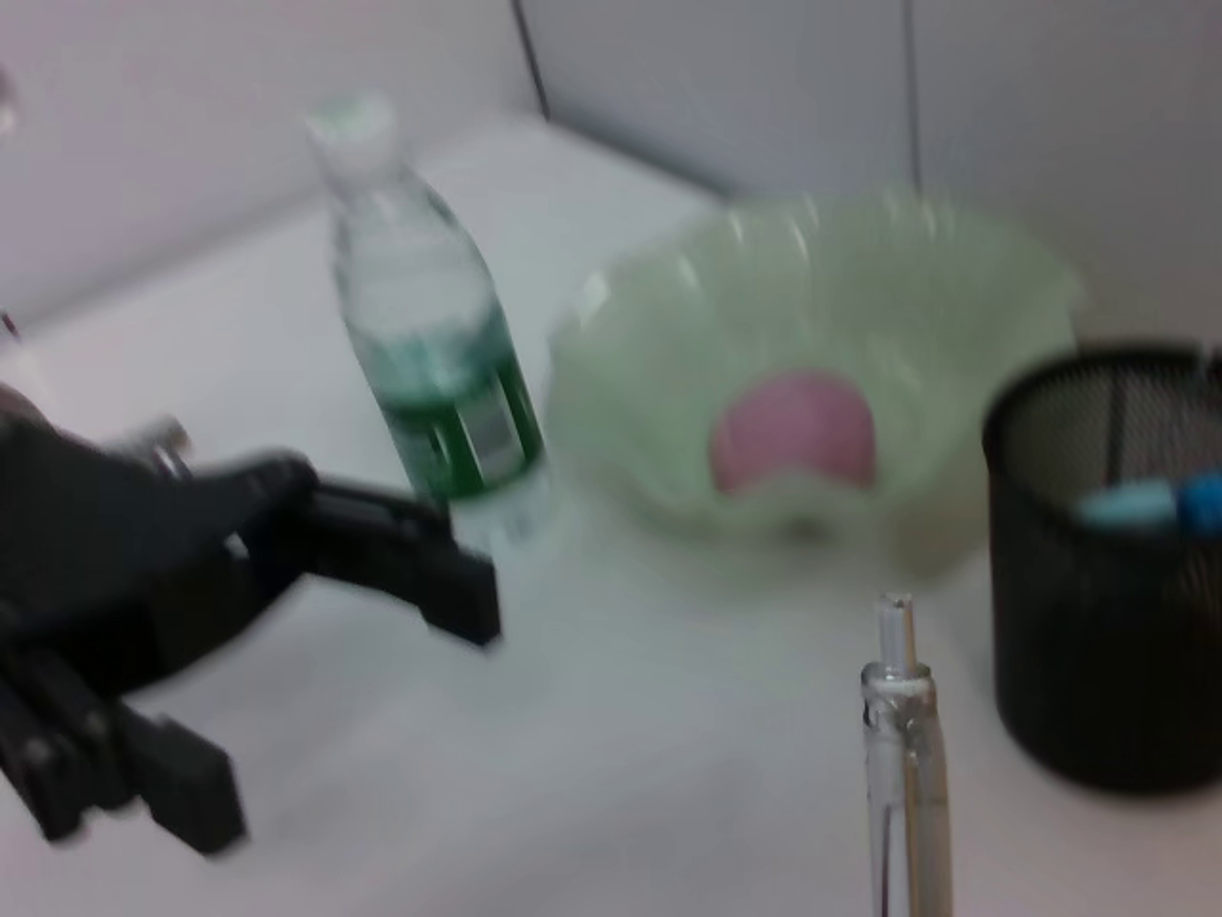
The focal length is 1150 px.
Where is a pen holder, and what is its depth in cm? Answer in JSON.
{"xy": [1117, 633], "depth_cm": 30.6}
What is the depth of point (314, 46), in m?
0.77
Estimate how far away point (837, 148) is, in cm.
58.9
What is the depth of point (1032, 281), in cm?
47.6
